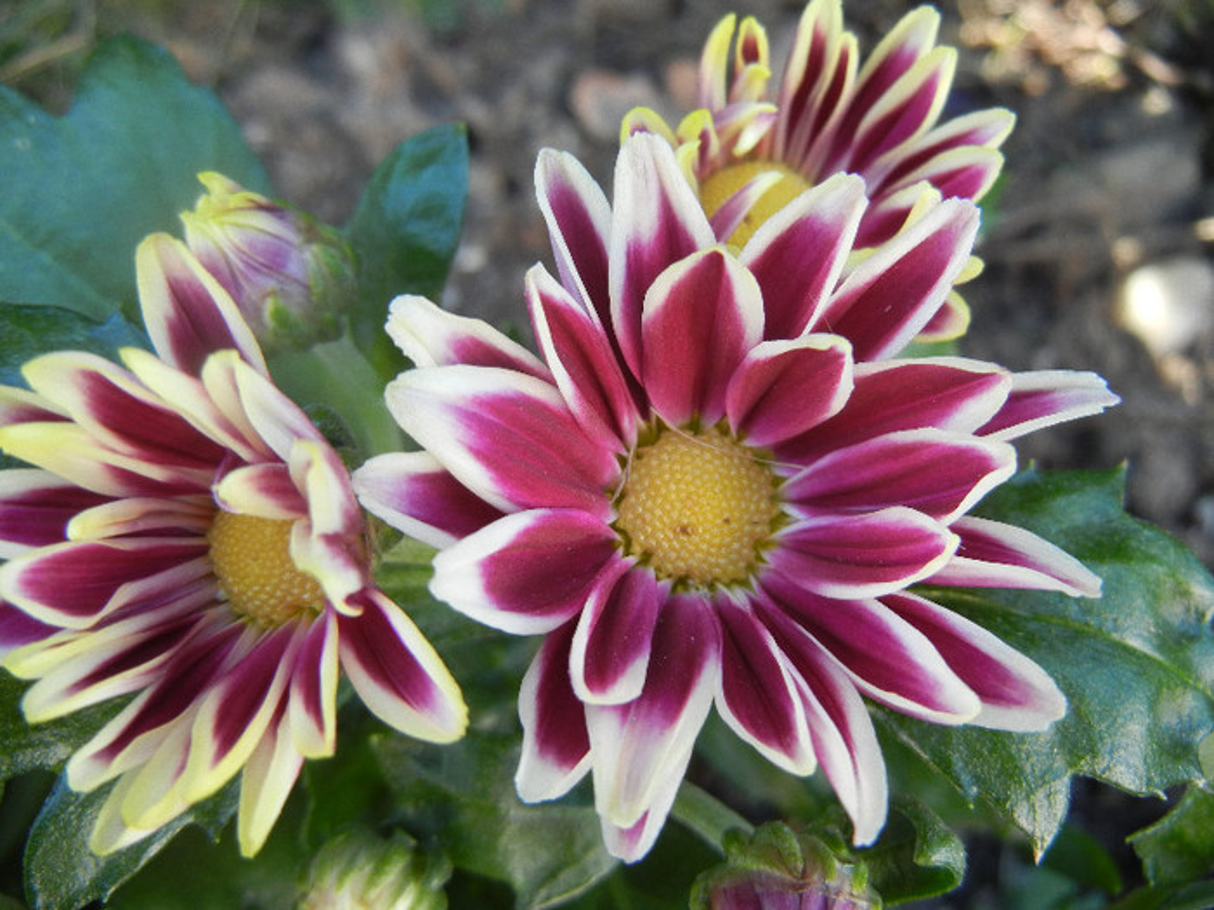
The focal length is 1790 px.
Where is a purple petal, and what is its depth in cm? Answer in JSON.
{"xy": [836, 728], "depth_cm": 14.3}
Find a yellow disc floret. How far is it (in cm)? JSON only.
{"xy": [698, 507], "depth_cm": 15.8}
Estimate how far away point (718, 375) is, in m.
0.155
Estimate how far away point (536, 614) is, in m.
0.143
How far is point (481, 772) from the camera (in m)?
0.183
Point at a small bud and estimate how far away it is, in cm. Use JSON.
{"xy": [271, 262], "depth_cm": 16.6}
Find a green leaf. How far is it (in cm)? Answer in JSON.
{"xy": [1088, 659], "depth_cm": 17.2}
